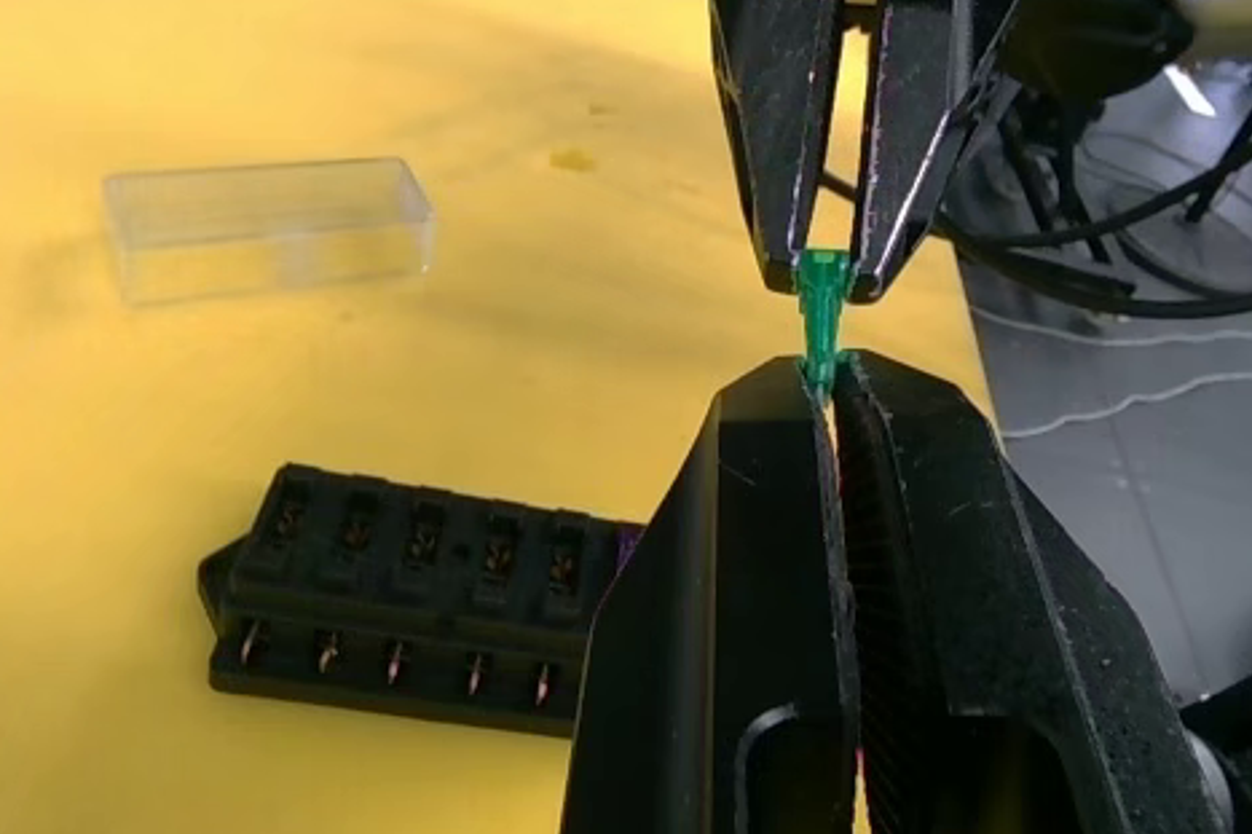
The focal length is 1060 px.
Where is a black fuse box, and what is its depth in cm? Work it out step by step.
Location: (373, 596)
Endpoints: (392, 710), (429, 488)
Span in the image = √((429 - 392)² + (710 - 488)²) = 225 px
True span ≈ 4.8 cm
Depth = focal length × true span / span in the image = 1060 × 4.8 / 225 = 22.6 cm
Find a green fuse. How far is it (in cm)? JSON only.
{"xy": [824, 269], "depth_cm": 10.4}
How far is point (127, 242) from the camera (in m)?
0.297
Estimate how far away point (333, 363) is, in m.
0.305
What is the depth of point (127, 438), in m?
0.267
